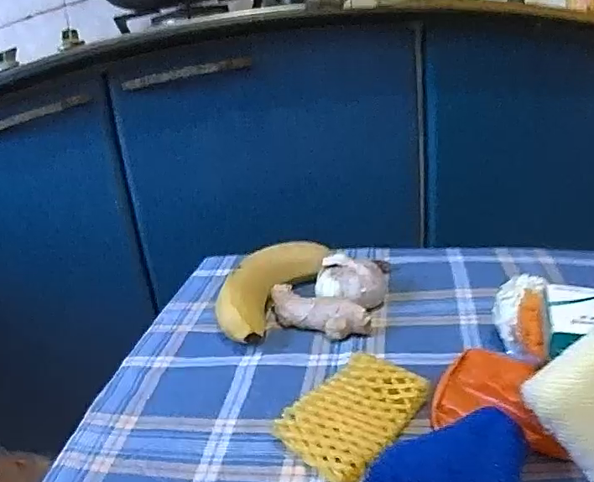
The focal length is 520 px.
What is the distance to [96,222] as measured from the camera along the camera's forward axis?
2.052 feet

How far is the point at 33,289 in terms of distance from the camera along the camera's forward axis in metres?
0.638

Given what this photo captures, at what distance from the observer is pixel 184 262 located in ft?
2.195

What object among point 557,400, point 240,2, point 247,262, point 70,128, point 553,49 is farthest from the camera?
point 240,2

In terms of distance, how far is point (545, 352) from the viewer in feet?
0.804

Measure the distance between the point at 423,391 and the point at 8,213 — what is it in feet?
1.844

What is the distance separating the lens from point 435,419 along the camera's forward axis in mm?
263

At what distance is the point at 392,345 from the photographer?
34.7cm

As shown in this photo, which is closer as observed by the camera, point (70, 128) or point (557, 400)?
point (557, 400)

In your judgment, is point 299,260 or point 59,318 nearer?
point 299,260

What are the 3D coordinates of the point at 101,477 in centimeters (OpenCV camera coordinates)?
(-11.4, 12.8, 25.6)

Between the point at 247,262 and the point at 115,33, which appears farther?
the point at 115,33

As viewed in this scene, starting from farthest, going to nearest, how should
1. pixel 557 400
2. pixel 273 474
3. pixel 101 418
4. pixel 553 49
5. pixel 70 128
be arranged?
pixel 553 49 > pixel 70 128 > pixel 101 418 > pixel 273 474 > pixel 557 400

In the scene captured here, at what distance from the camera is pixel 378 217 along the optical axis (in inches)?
27.31

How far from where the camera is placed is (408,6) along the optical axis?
59.0 centimetres

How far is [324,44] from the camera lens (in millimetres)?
601

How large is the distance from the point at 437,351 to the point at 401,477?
15.0 cm

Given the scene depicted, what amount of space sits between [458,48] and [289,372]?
1.637ft

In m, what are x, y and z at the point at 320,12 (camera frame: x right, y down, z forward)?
(0.023, -0.275, 0.573)

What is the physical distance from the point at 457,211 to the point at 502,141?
0.122m

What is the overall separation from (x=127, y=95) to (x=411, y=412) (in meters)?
0.494

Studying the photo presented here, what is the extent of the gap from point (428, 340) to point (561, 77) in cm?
52.4

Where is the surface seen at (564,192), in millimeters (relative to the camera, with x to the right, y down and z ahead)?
(404, -92, 723)
